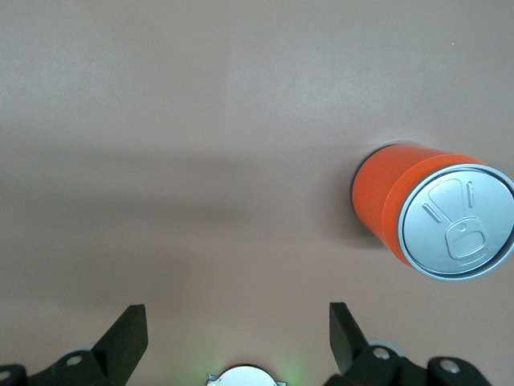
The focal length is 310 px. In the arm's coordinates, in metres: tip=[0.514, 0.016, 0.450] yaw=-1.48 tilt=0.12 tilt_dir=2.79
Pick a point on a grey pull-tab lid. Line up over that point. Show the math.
Grey pull-tab lid: pixel (457, 232)
Going straight down, the gripper lands at: (263, 172)
Gap right in the picture ≈ 0.266 m
Gap up in the picture ≈ -0.050 m
Picture right, in the arm's axes = (cos(yaw), sin(yaw)) = (cos(-1.48), sin(-1.48)) = (0.091, -0.996)
Picture up, in the arm's axes = (-sin(yaw), cos(yaw)) = (0.996, 0.091)
Move = gap right * picture right + gap up * picture up = 0.266 * (0.091, -0.996) + (-0.050) * (0.996, 0.091) = (-0.026, -0.269) m
Goal = tip + move = (0.514, 0.016) + (-0.026, -0.269) = (0.488, -0.253) m
Length of the move = sqrt((-0.026)^2 + (-0.269)^2) = 0.270 m
Already lined up (within 0.02 m)? 0.270 >= 0.02, so no
